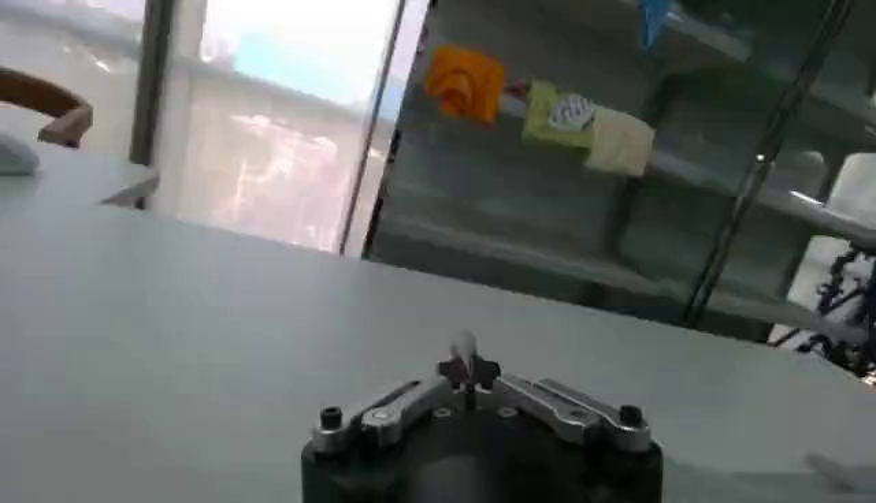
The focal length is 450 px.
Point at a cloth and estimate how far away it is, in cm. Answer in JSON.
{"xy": [467, 75], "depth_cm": 103.6}
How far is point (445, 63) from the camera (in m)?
1.03
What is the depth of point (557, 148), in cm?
115.1
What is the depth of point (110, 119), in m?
1.47
